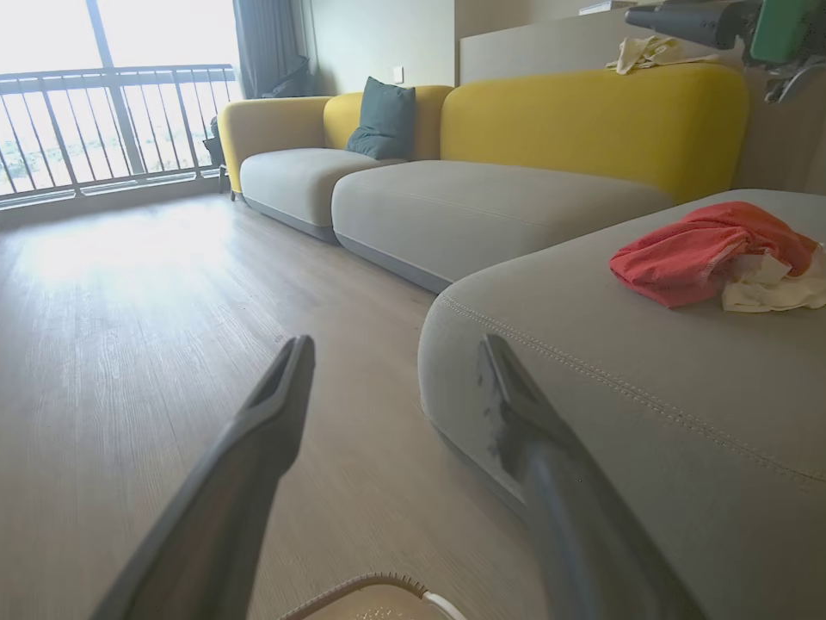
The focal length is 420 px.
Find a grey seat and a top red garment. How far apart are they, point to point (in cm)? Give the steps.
Grey seat: pixel (764, 423), depth ~ 35.1 cm
Top red garment: pixel (672, 265), depth ~ 48.4 cm
Difference across the image ~ 14.5 cm
Depth difference = 48.4 - 35.1 = 13.3 cm
Straight-line distance = sqrt(difference across the image**2 + depth difference**2) = sqrt(14.5**2 + 13.3**2) = 19.7 cm
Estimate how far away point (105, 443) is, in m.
0.82
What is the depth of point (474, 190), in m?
1.18
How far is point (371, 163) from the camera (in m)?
1.83
